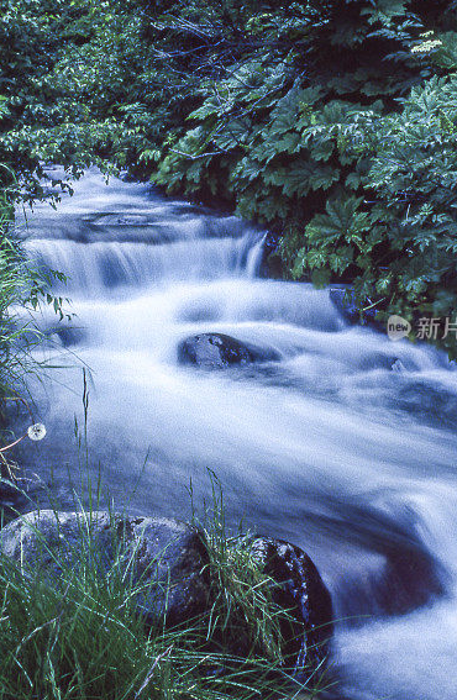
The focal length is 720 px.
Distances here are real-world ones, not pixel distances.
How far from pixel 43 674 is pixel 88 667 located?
0.32 ft

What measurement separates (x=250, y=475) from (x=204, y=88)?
5.82 m

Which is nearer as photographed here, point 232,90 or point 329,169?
point 329,169

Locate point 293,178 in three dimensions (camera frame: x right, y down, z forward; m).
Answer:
(0.60, -1.60, 6.64)

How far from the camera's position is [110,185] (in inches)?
422

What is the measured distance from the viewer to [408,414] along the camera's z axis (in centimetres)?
521

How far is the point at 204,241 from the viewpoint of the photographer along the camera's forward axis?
794 cm

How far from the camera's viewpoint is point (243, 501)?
3.74 meters

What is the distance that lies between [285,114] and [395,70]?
1.11 metres

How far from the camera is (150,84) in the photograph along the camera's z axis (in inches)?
395

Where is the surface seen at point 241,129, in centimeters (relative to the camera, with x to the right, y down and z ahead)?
(14, -243, 784)

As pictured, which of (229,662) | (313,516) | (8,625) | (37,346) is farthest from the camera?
(37,346)

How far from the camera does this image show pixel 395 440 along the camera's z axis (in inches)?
187

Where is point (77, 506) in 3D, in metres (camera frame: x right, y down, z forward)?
(-0.66, 0.68, 3.21)

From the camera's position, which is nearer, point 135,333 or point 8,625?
point 8,625

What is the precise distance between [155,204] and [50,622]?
836cm

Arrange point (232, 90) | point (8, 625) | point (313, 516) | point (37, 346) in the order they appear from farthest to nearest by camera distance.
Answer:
point (232, 90), point (37, 346), point (313, 516), point (8, 625)

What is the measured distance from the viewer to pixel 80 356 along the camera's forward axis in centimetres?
581

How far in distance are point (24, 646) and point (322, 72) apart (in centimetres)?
664

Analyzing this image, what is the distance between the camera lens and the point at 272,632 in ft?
8.64

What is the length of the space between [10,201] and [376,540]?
361cm

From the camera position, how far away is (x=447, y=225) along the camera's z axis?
4972 mm

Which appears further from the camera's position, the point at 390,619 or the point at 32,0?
the point at 32,0
